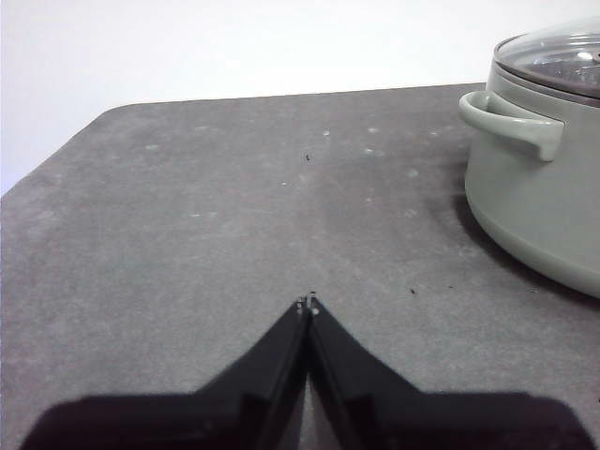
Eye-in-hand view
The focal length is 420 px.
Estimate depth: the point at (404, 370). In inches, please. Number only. 9.9
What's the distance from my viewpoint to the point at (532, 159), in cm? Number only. 26.5
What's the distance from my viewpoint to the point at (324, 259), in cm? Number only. 34.6
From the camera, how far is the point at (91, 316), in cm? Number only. 30.4
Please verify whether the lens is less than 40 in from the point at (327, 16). yes
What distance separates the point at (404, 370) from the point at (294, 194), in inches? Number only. 9.2
